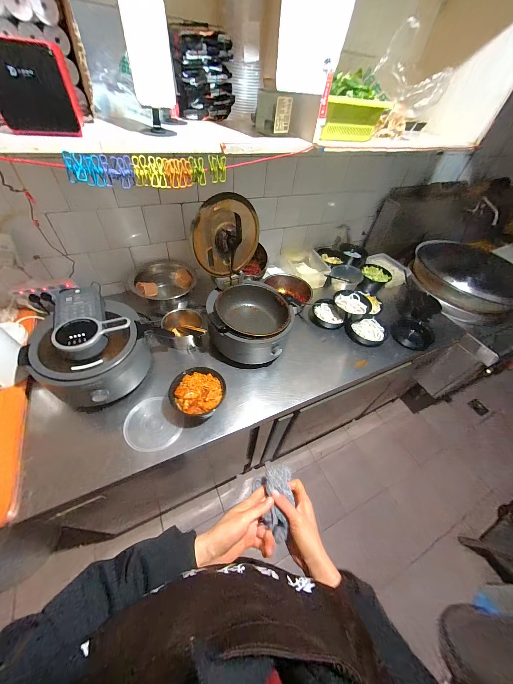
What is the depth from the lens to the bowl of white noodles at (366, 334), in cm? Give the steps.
Edges: (346, 332), (387, 332)
Physical size across the line of sight ≈ 18.9 cm
Apparent size = 387 − 346 = 41 px
Focal length ≈ 240 px
Depth = focal length × physical size ÷ apparent size = 240 × 18.9 ÷ 41 = 110.6 cm
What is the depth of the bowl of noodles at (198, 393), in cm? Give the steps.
Edges: (213, 370), (180, 413)
Physical size across the line of sight ≈ 17.9 cm
Apparent size = √((213 − 180)² + (413 − 370)²) = 54 px
Depth = focal length × physical size ÷ apparent size = 240 × 17.9 ÷ 54 = 79.6 cm
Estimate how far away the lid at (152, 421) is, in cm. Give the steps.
Edges: (127, 445), (173, 419)
Physical size across the line of sight ≈ 16.4 cm
Apparent size = √((173 − 127)² + (445 − 419)²) = 53 px
Depth = focal length × physical size ÷ apparent size = 240 × 16.4 ÷ 53 = 74.3 cm
